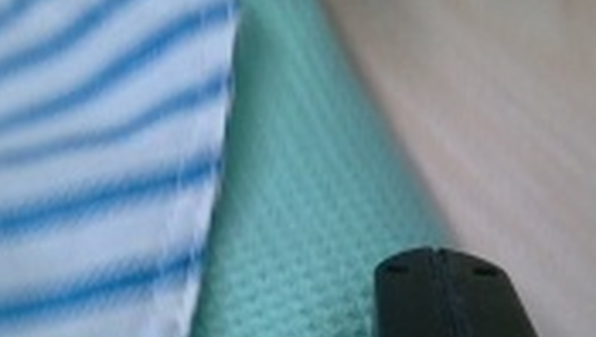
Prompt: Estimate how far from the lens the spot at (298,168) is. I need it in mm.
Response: ~124 mm

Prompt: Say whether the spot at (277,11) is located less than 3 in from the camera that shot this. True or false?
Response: False

